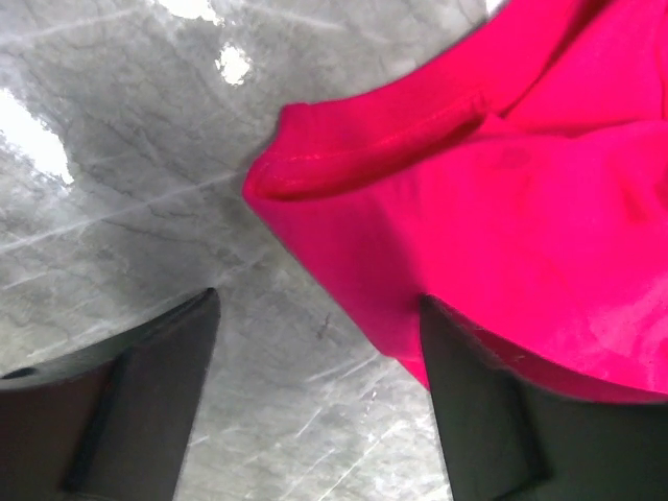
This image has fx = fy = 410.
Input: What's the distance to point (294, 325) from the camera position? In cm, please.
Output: 17.0 cm
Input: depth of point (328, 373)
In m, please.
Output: 0.187 m
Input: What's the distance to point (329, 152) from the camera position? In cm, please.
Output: 14.0 cm
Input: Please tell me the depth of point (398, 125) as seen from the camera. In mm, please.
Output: 143 mm
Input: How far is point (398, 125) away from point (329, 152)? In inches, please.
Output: 1.0 in
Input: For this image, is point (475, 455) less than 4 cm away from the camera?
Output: No
